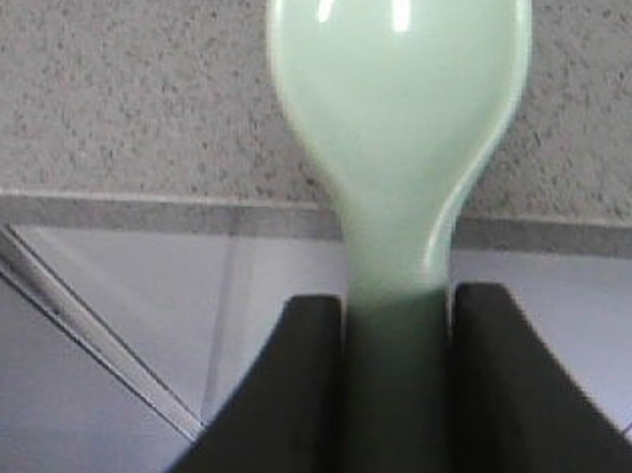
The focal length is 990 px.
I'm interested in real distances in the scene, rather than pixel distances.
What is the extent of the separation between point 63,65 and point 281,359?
0.39 metres

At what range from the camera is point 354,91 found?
14.5 centimetres

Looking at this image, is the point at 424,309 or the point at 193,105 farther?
the point at 193,105

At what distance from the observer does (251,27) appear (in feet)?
1.52

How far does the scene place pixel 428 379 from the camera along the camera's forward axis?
0.12m

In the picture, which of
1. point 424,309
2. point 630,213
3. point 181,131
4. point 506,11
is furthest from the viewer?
point 181,131

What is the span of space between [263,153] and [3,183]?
115 mm

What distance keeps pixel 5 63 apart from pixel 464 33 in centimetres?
36.3

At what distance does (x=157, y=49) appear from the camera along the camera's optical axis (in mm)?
464

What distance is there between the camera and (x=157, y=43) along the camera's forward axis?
466 mm

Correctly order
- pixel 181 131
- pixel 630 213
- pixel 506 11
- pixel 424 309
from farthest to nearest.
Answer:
pixel 181 131 > pixel 630 213 > pixel 506 11 > pixel 424 309

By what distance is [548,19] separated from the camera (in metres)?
0.45

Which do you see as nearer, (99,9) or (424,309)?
(424,309)

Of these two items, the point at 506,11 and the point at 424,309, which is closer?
the point at 424,309

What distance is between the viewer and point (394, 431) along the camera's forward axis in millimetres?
114

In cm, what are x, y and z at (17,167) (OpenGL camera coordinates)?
(-13.2, 3.1, -45.0)

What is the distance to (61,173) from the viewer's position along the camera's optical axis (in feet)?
1.46

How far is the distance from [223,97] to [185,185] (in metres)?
0.04

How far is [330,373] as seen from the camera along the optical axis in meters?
0.10

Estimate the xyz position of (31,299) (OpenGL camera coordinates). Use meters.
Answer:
(-0.155, -0.033, -0.564)

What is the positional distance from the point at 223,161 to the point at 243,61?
0.05 m

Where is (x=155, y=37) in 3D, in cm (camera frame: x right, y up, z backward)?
(-7.6, 9.4, -46.7)
